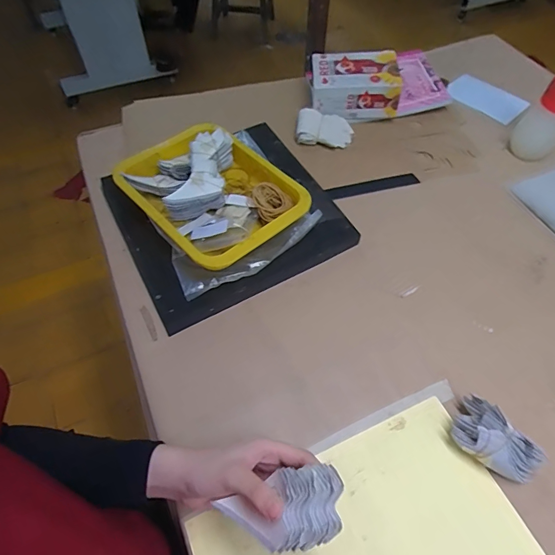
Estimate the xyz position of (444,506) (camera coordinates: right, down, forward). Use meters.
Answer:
(0.173, 0.238, 0.417)

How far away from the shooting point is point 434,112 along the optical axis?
0.75 meters

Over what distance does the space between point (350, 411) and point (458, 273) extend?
263 millimetres

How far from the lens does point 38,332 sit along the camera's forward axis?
1267 millimetres

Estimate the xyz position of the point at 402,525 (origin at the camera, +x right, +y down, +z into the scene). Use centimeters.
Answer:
(12.6, 25.2, 40.7)

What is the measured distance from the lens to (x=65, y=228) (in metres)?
1.50

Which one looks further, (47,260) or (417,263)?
(47,260)

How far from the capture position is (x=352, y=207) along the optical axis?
25.52 inches

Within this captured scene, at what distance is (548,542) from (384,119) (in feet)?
2.13

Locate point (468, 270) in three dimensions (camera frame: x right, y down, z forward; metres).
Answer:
(0.277, -0.010, 0.583)

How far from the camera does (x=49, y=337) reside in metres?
1.26

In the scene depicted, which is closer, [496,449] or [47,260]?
[496,449]

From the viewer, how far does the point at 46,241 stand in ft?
4.92

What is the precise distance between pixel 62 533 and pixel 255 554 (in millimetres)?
207

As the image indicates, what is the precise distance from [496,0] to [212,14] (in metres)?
1.50

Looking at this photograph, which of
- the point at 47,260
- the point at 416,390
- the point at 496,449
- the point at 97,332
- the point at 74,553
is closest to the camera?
the point at 74,553

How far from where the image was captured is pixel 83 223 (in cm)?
149.7

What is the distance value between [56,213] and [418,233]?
1384mm

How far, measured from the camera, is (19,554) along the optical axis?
227 millimetres

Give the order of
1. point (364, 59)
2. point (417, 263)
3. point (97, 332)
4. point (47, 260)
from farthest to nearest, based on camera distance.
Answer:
point (47, 260)
point (97, 332)
point (364, 59)
point (417, 263)

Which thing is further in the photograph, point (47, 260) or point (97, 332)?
point (47, 260)

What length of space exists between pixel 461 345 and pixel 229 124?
0.65 metres

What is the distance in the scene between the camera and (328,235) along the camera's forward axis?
22.76 inches
